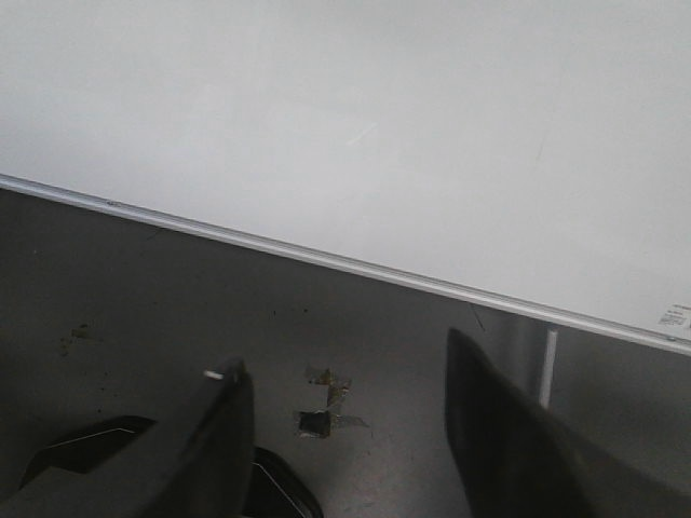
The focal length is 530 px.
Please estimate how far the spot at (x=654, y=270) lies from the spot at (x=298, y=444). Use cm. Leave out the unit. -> 82.1
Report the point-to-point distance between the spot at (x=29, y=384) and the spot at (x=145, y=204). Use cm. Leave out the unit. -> 82.3
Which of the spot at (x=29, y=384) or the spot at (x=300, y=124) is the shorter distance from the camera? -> spot at (x=300, y=124)
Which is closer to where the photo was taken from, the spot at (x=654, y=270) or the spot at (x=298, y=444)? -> spot at (x=654, y=270)
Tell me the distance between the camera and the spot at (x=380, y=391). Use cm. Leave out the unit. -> 110.3
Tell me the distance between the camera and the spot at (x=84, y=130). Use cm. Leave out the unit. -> 44.9
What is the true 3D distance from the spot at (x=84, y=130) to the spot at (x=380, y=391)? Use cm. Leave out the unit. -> 82.0
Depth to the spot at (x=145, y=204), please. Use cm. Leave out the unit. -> 49.5
